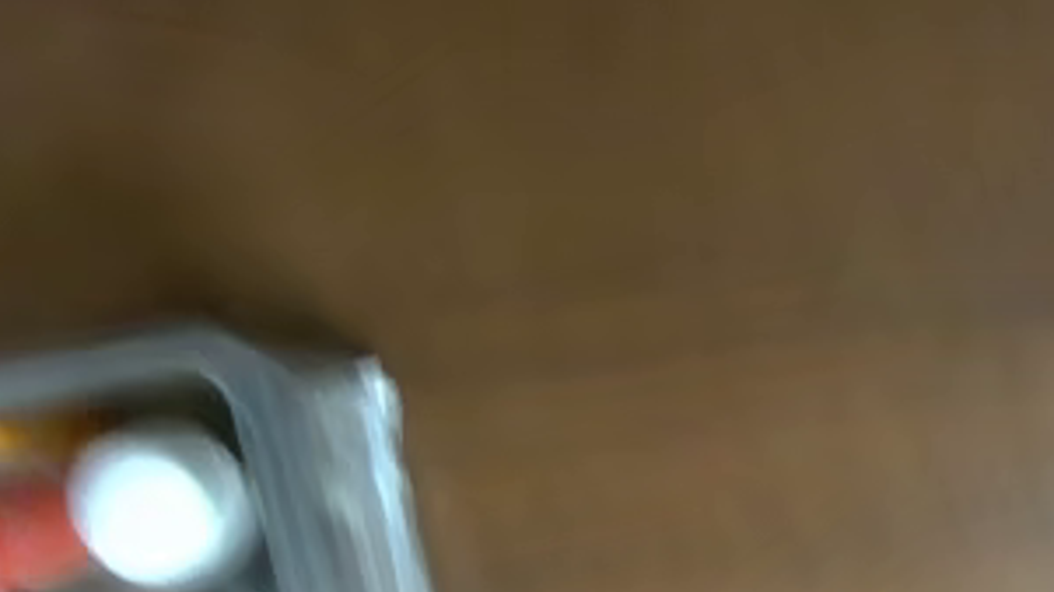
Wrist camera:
For the white cap near (155, 488), the width is 1.4 inches.
Relative to the camera, the white cap near (155, 488) sits at a depth of 9.2 inches.
